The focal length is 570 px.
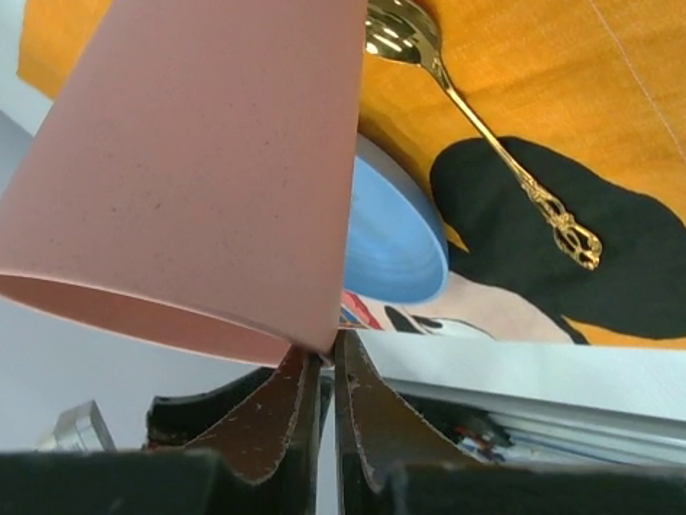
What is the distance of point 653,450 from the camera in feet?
1.494

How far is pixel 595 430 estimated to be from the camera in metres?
0.490

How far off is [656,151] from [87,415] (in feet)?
1.148

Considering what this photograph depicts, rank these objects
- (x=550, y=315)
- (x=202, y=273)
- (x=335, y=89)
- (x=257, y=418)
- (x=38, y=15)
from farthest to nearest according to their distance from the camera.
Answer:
(x=38, y=15)
(x=550, y=315)
(x=335, y=89)
(x=202, y=273)
(x=257, y=418)

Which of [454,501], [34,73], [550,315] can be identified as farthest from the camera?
[34,73]

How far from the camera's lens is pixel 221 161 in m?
0.116

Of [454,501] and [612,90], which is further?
[612,90]

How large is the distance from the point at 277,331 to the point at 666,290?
246 millimetres

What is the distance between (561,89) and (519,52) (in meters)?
0.022

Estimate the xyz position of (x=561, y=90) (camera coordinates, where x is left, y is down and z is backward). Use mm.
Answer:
(-86, -66, -222)

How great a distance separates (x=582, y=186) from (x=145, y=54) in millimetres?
204

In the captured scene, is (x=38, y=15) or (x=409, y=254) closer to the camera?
(x=409, y=254)

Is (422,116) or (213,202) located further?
(422,116)

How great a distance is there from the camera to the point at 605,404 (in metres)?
0.440

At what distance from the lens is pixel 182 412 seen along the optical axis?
0.449 meters

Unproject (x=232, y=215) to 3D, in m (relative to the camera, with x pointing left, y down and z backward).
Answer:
(0.022, -0.008, -0.114)

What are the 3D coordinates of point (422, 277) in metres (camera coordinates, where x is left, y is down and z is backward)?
(-0.056, 0.014, -0.397)

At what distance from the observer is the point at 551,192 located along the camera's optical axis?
275mm

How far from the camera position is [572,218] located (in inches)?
11.10

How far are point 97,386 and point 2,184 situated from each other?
12.19 inches

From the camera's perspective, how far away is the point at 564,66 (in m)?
0.213

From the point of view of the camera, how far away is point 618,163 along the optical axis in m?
0.235

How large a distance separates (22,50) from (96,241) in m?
0.507
